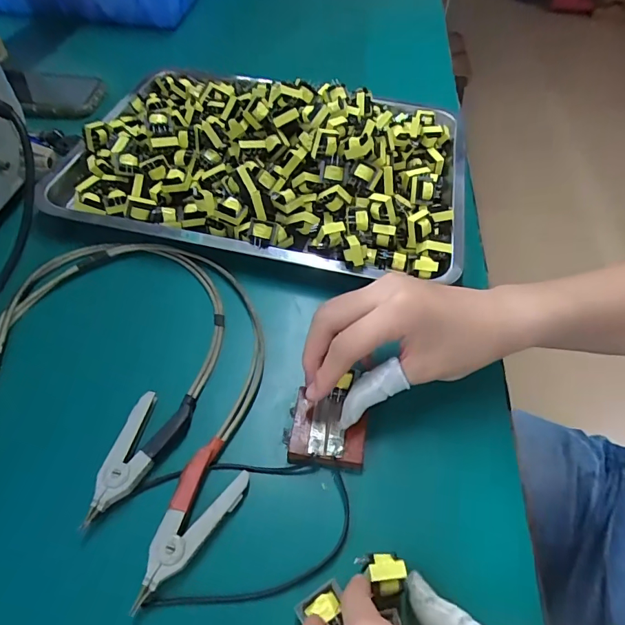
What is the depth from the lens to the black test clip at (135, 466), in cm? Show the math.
Edges: (195, 399), (83, 527)
True span across the view: about 10.6 cm
Span in the image = sqrt((195 - 83)^2 + (527 - 399)^2) = 170 px
Focal length: about 430 px
Distance = focal length * true span / span in the image = 430 * 10.6 / 170 = 26.8 cm
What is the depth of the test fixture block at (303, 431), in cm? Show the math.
Edges: (291, 425), (366, 435)
True span across the view: about 5.0 cm
Span in the image = sqrt((366 - 291)^2 + (435 - 425)^2) = 76 px
Distance = focal length * true span / span in the image = 430 * 5.0 / 76 = 28.3 cm
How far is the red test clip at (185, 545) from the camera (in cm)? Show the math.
Edges: (244, 471), (130, 613)
True span across the view: about 10.8 cm
Span in the image = sqrt((244 - 130)^2 + (613 - 471)^2) = 182 px
Distance = focal length * true span / span in the image = 430 * 10.8 / 182 = 25.5 cm
